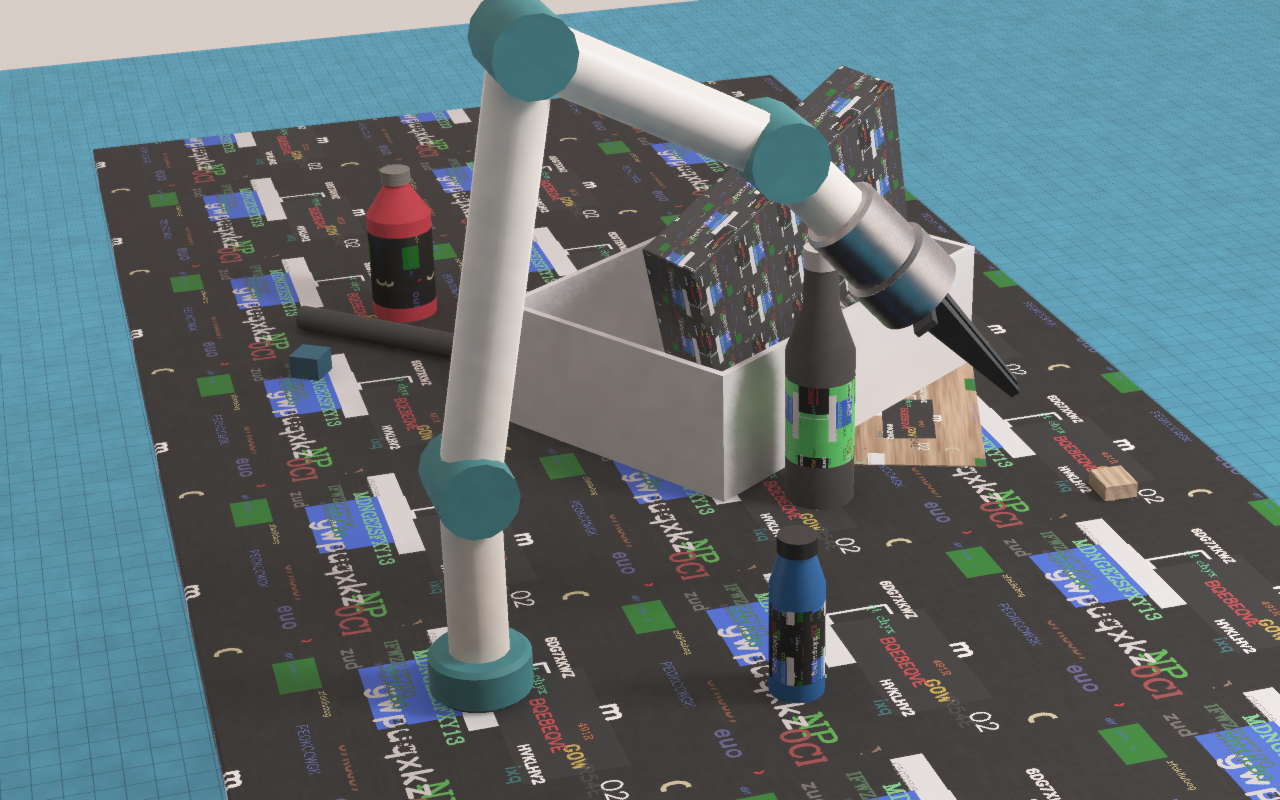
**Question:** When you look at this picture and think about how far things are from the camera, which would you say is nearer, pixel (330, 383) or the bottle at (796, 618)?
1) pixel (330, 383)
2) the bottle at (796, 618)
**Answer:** 2

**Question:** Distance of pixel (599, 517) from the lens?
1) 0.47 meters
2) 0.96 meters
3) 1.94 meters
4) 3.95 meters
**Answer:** 3

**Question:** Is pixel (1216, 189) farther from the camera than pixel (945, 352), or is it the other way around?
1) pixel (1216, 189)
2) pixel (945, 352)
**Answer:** 1

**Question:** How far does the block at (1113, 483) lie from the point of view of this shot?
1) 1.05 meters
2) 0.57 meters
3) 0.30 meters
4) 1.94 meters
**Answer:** 4

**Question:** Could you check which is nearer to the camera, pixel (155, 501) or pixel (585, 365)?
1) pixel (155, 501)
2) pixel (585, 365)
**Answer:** 2

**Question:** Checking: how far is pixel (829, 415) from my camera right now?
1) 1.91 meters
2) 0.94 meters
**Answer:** 1

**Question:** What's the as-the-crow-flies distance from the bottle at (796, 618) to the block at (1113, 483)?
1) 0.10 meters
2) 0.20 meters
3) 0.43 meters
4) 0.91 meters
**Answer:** 3

